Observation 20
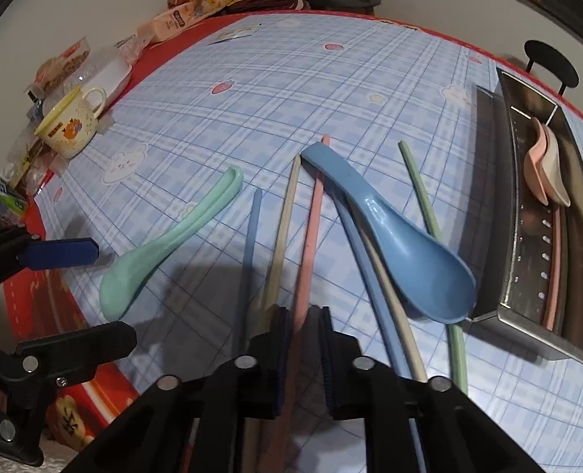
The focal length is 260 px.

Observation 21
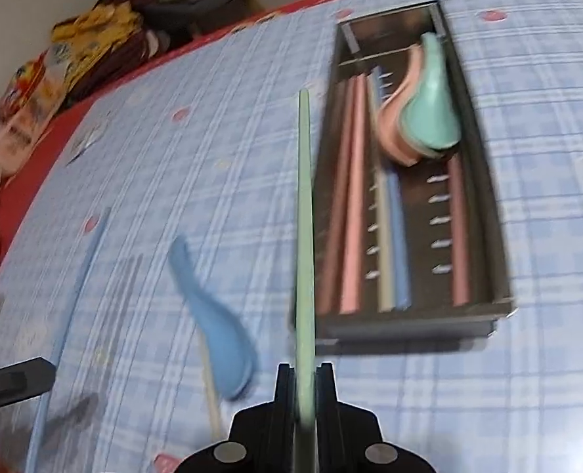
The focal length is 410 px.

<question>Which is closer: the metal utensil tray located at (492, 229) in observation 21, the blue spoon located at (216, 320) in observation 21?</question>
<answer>The metal utensil tray</answer>
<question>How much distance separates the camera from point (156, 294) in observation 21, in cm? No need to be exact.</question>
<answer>Around 29 centimetres</answer>
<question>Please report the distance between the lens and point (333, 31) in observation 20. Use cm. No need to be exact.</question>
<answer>Around 31 centimetres</answer>
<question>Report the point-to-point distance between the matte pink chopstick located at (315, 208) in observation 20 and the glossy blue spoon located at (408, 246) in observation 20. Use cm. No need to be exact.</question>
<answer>Around 6 centimetres</answer>
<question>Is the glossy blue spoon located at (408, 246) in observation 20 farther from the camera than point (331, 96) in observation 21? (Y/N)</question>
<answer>N</answer>
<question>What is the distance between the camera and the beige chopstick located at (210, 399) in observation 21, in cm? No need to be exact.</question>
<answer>Around 22 centimetres</answer>
